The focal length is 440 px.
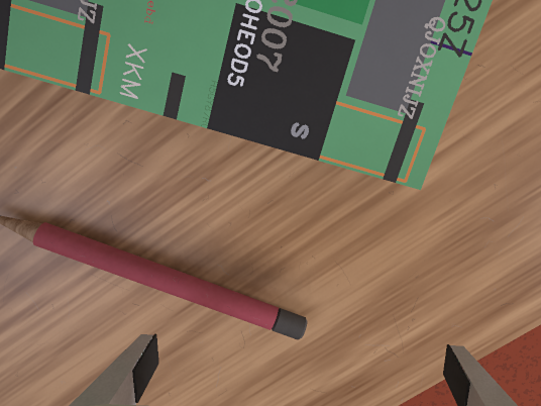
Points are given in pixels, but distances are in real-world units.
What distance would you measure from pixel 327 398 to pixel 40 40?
17.6 cm

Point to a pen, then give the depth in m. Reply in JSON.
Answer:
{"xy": [156, 276], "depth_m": 0.172}

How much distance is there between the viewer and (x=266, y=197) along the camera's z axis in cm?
17.1

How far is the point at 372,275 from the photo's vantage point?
177 millimetres

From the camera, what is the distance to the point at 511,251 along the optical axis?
0.172 meters

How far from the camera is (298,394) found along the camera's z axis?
19.3 cm

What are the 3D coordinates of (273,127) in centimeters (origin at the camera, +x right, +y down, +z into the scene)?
(0.1, -2.5, 14.4)

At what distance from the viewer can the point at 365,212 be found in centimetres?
17.1

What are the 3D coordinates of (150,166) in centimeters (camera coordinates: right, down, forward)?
(-4.6, -1.4, 17.1)

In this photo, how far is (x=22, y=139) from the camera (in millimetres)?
171

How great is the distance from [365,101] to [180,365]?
5.33 inches

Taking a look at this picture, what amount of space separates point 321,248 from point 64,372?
0.126 meters

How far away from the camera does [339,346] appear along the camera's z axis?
0.612 feet

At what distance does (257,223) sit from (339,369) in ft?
0.246

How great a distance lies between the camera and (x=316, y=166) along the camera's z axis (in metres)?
0.167
